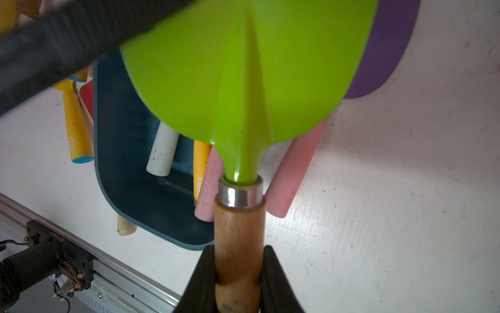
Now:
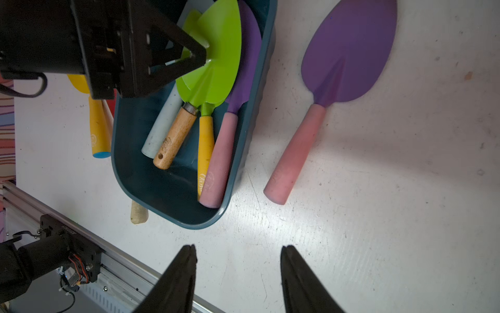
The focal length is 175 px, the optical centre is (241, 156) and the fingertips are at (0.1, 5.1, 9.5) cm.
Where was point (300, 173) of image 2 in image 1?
[302, 182]
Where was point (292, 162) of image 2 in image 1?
[294, 171]
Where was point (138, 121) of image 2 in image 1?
[119, 126]
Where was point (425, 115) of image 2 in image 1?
[447, 113]
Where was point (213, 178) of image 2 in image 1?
[209, 190]
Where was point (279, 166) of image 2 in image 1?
[278, 174]
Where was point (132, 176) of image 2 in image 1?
[119, 188]
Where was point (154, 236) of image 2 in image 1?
[146, 243]
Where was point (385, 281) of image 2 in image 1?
[393, 293]
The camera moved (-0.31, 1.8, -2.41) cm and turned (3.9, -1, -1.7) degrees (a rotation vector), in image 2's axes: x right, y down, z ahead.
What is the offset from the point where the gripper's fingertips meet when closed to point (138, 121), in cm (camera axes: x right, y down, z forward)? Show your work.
In image 1: (119, 126)
Lens distortion: small, but non-square pixels can throw off triangulation
Estimated depth ≈ 23.0 cm
Right of the camera ≈ -13.5 cm
Down from the camera ≈ -4.2 cm
From the fingertips = (right, down, depth) - fingertips = (-13.5, -4.2, 23.0) - (0.1, 5.1, 9.5) = (-13.6, -9.3, 13.5) cm
Is that point where the fingertips would close? no
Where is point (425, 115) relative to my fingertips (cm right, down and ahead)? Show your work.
In image 1: (447, 113)
Lens distortion: small
Corrected for the turn = (447, 113) rotated by (-3.9, 1, 1.7) degrees = (453, 131)
Disparity in x = 453 - 425 = 28 px
Pixels from centre = 453 - 241 = 212 px
Depth = (focal length * move right - pixels from centre * move ahead) / disparity = (175 * (-0.31) - 212 * (-2.41)) / 28 = (-54.25 - (-510.92)) / 28 = 456.67 / 28 = 16.3 cm
Right of the camera ≈ 17.1 cm
Down from the camera ≈ -3.5 cm
From the fingertips = (right, down, depth) - fingertips = (17.1, -3.5, 16.3) - (0.1, 5.1, 9.5) = (17.0, -8.6, 6.8) cm
Is that point where the fingertips would close? no
